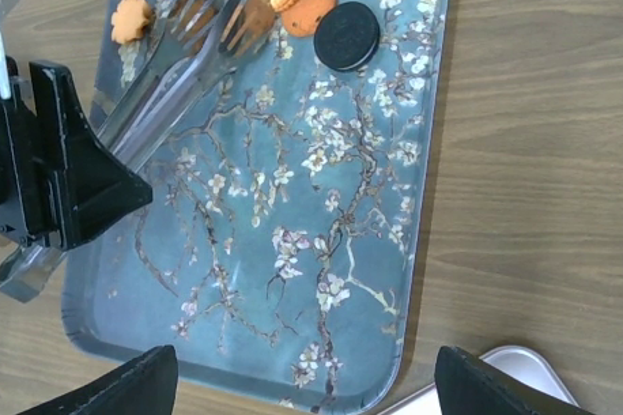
Can the hand, opened 2 cm, get around the black cookie at [344, 34]? Return a boolean.
Answer: False
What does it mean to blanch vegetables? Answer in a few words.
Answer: Boil briefly, then cool in ice water
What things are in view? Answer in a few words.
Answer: Flowered tray, cookies, clear tongs, black gripper, wooden surface, part of a white object
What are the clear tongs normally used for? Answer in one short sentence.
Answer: They are normally used for picking up and serving food.
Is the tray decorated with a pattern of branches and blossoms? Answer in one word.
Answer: Yes
Find the distance between the round orange cookie at [310, 10] and the camera. (Unit: centimeters) Use a full sentence.
Answer: The round orange cookie at [310, 10] lies at roughly 37.9 cm from the camera.
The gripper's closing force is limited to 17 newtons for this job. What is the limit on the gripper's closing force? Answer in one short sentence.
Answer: The closing force is limited to 17 newtons.
